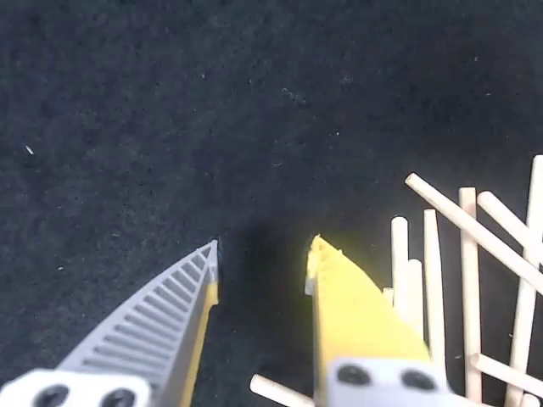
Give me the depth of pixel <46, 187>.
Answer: 13.9 cm
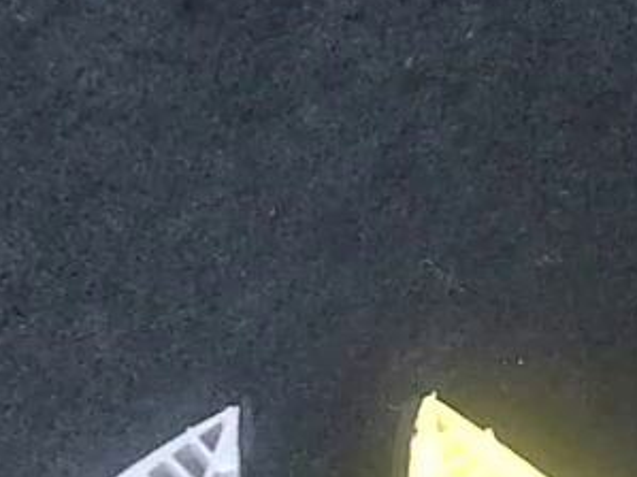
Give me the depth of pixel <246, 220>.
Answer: 17.4 cm
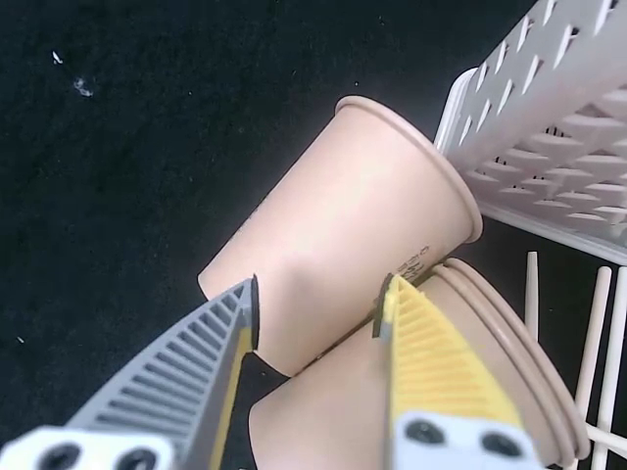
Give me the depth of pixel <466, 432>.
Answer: 7.7 cm
